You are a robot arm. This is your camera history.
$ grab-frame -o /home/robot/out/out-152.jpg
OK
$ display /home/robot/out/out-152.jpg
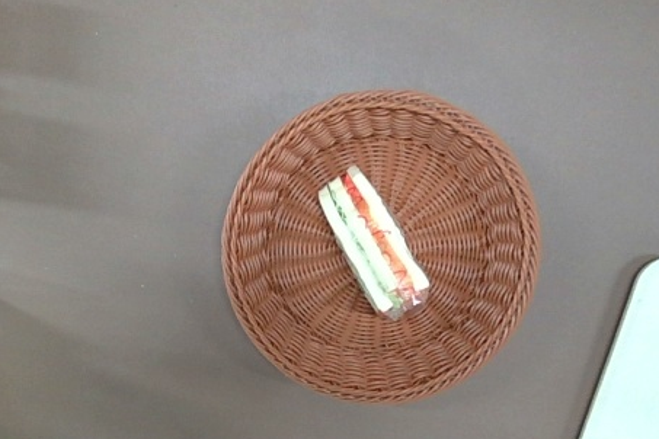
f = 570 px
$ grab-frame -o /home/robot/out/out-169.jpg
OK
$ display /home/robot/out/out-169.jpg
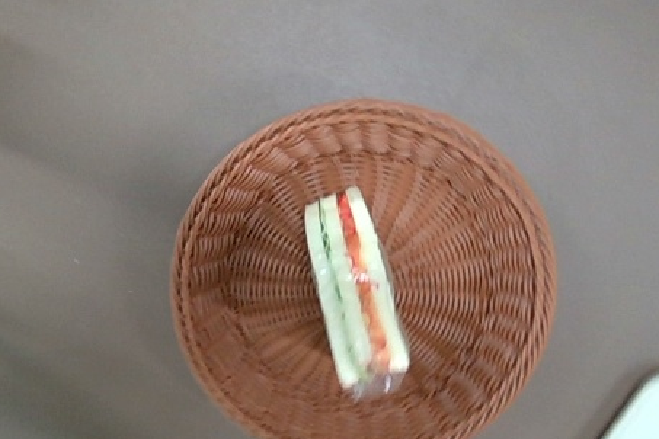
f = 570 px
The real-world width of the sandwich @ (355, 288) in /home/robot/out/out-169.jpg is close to 5.1 centimetres.
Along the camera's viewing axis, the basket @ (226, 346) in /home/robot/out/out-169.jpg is 47.6 centimetres out.
